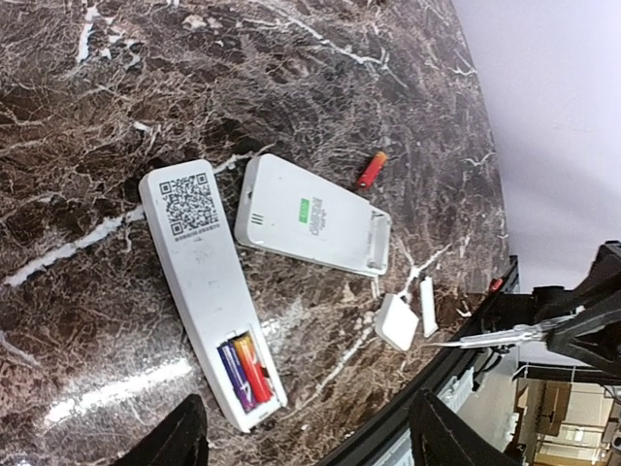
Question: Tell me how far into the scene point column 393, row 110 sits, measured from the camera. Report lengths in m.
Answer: I'd estimate 0.318 m.

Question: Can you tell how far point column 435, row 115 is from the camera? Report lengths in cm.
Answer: 38.7 cm or so.

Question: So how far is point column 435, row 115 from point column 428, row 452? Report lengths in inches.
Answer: Just about 15.8 in.

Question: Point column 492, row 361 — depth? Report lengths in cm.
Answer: The depth is 48.5 cm.

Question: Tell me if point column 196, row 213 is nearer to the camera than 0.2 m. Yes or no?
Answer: Yes.

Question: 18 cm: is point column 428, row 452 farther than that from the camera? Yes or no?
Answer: No.

